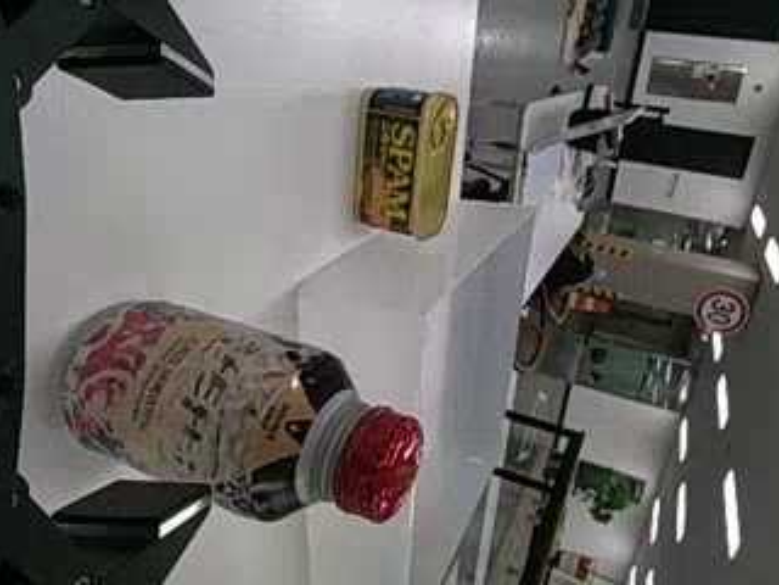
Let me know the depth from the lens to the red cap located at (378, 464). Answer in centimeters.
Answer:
17.5 centimetres.
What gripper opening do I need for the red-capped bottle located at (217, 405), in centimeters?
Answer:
6.0 centimetres.
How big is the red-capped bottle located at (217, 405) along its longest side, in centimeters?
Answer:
13.3 centimetres.
